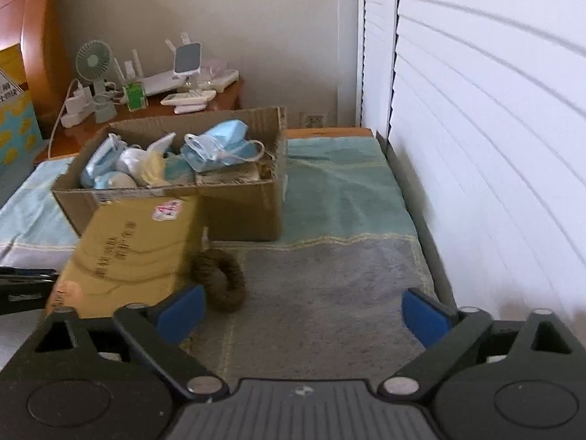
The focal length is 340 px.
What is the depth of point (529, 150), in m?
0.141
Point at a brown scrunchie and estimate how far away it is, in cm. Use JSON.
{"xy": [222, 278], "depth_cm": 23.2}
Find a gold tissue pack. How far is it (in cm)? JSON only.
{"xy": [137, 249], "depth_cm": 20.2}
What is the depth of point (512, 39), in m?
0.138
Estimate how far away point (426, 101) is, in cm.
29.1
